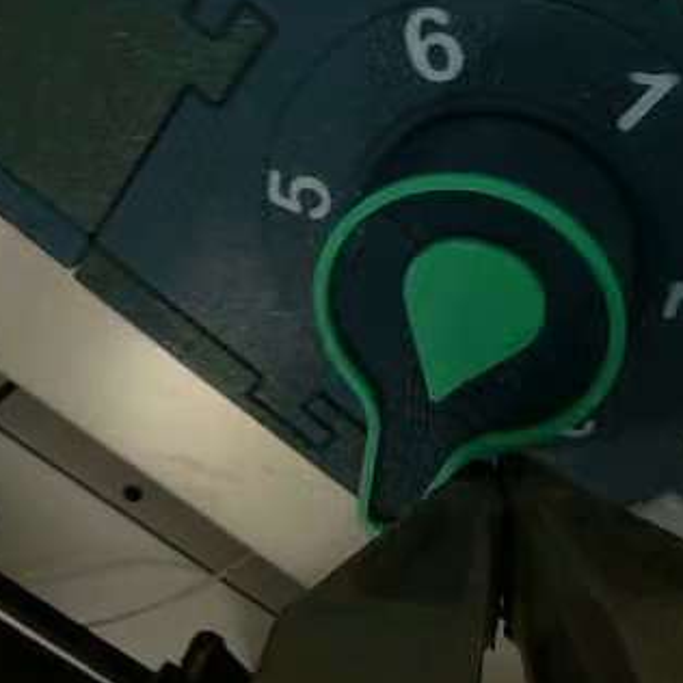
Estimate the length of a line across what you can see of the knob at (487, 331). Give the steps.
True size ≈ 4.6 cm
Edges: (434, 123), (517, 447)
Apparent size = sqrt((517 - 434)^2 + (447 - 123)^2) = 334 px
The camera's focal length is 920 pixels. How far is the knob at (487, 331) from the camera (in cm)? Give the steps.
Distance from the camera = focal length * true size / apparent size = 920 * 4.6 / 334 = 12.7 cm
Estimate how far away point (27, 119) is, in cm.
14.5
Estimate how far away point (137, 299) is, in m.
0.158
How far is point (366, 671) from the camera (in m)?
0.075
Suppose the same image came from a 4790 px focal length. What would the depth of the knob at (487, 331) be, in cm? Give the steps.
Distance from the camera = focal length * true size / apparent size = 4790 * 4.6 / 334 = 66.0 cm
